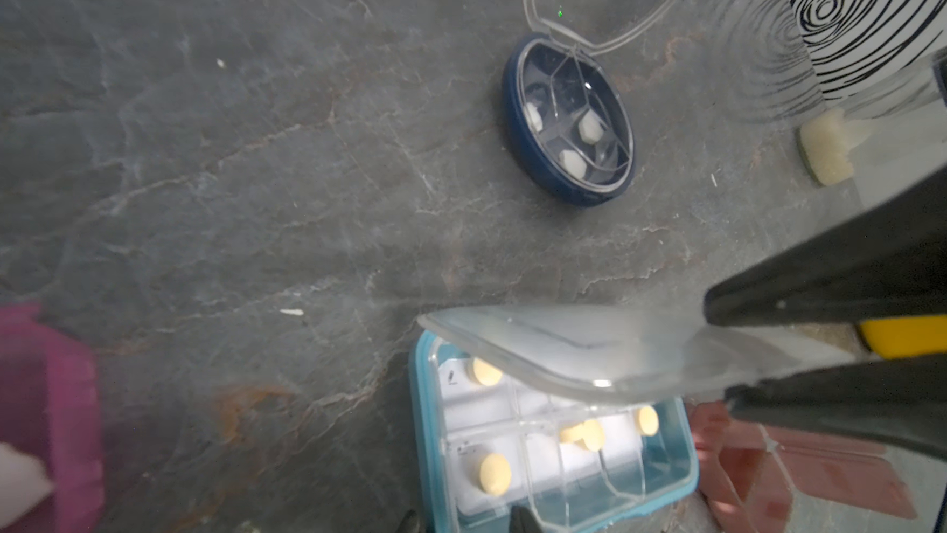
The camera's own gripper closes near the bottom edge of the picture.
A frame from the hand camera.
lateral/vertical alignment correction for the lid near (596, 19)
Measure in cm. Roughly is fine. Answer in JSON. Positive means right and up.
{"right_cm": 8, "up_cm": 14}
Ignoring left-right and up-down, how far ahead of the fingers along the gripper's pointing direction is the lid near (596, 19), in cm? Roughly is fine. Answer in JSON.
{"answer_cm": 20}
